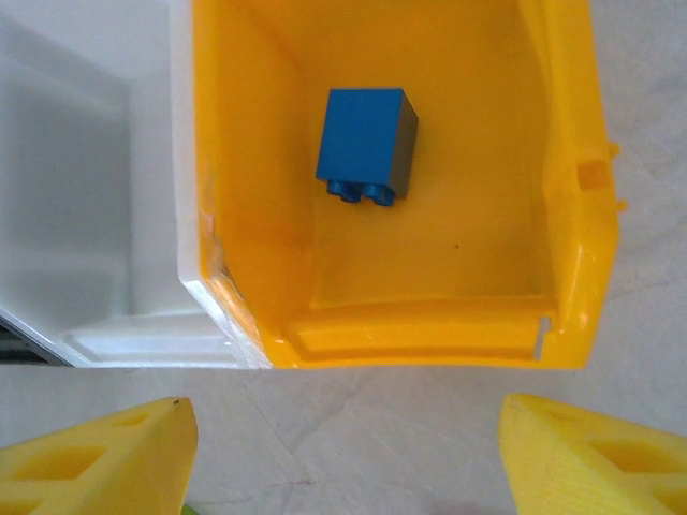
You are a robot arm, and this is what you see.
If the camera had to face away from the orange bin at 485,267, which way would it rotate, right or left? left
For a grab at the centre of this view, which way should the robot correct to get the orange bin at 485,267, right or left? right
